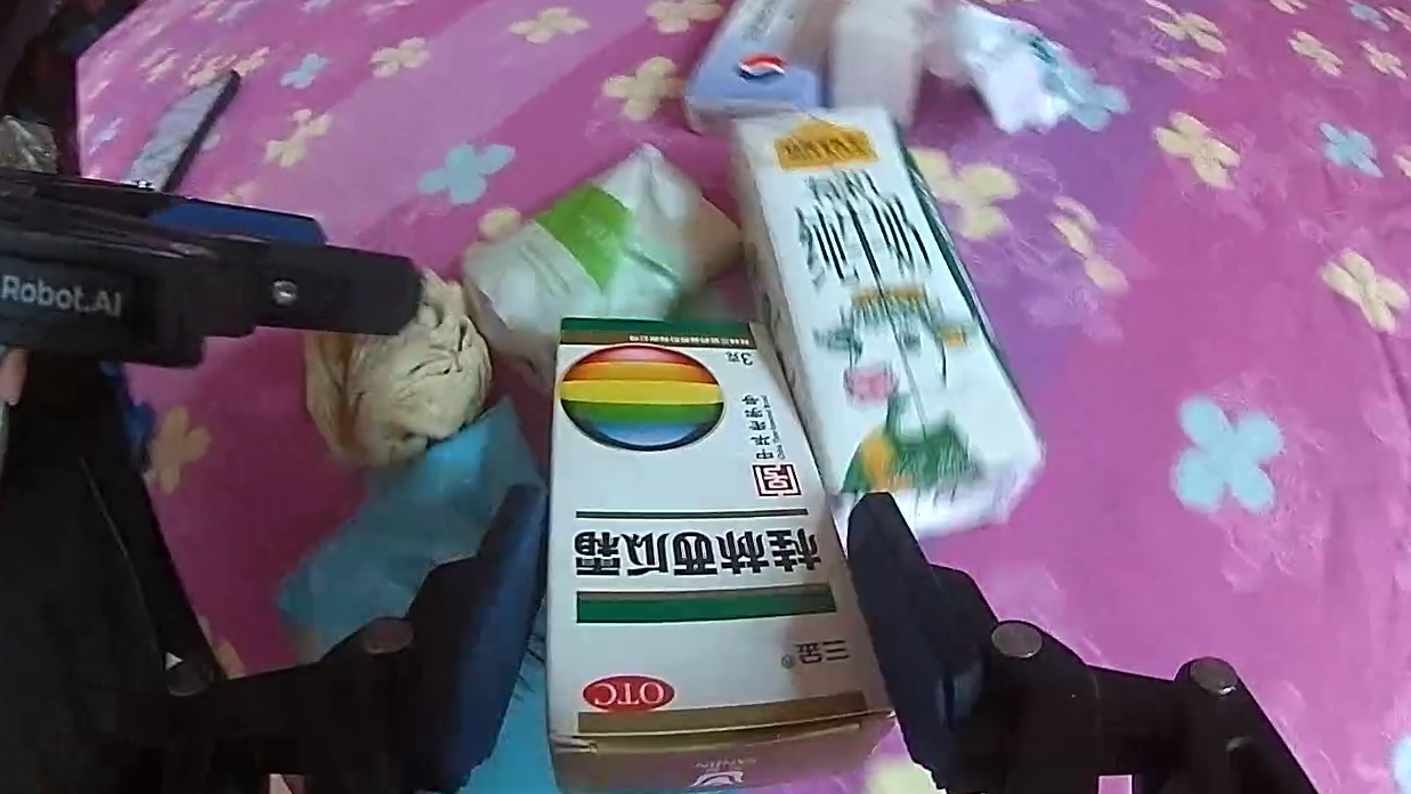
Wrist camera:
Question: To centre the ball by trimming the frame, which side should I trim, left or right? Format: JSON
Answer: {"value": "right"}

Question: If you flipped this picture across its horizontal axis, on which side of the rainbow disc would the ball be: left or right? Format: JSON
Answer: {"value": "left"}

